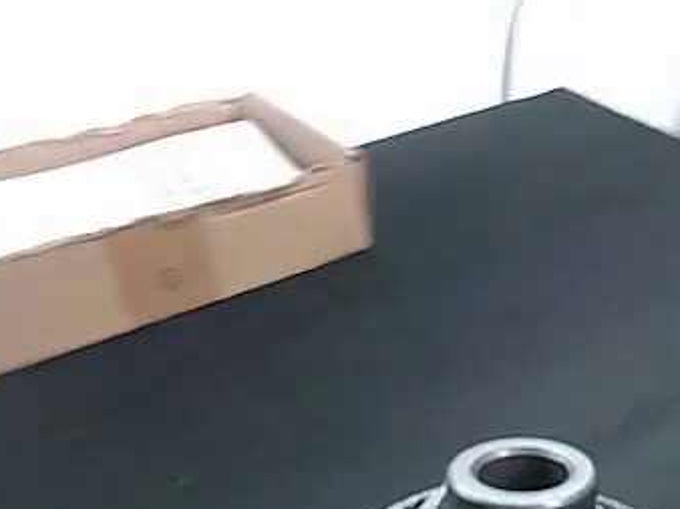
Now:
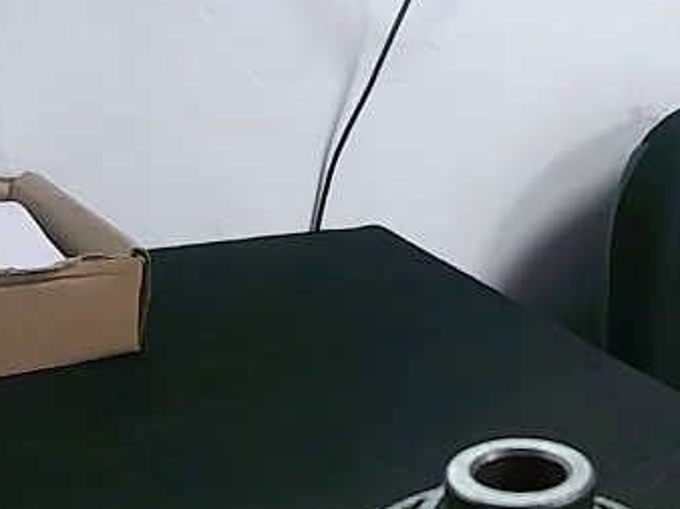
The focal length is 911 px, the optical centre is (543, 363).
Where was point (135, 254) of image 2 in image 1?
[349, 160]
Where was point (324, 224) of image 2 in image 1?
[513, 93]
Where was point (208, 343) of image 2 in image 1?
[423, 233]
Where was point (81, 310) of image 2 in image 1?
[315, 219]
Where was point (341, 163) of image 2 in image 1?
[520, 30]
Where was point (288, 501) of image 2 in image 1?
[512, 379]
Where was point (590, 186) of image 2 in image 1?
out of view
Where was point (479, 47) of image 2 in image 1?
out of view
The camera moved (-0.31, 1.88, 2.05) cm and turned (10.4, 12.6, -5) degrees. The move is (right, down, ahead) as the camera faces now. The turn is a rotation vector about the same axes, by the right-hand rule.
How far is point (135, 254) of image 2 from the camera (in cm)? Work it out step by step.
Match in image 1: (349, 160)
Lens distortion: small
With the camera's turn undone = (349, 160) rotated by (-10.4, -12.6, 5) degrees = (146, 295)
Disparity in y = 295 − 254 = 41 px
Pixels from centre = 295 − 363 = -68 px
Depth = (focal length × move down − pixels from centre × move ahead) ÷ disparity = (911 × 1.88 − (-68) × 2.05) ÷ 41 = (1712.68 − (-139.4)) ÷ 41 = 1852.08 ÷ 41 = 45.2 cm
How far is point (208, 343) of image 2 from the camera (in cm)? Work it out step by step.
Match in image 1: (423, 233)
Lens distortion: small
With the camera's turn undone = (423, 233) rotated by (-10.4, -12.6, 5) degrees = (217, 378)
Disparity in y = 378 − 343 = 35 px
Pixels from centre = 378 − 363 = 15 px
Depth = (focal length × move down − pixels from centre × move ahead) ÷ disparity = (911 × 1.88 − 15 × 2.05) ÷ 35 = (1712.68 − 30.75) ÷ 35 = 1681.93 ÷ 35 = 48.1 cm
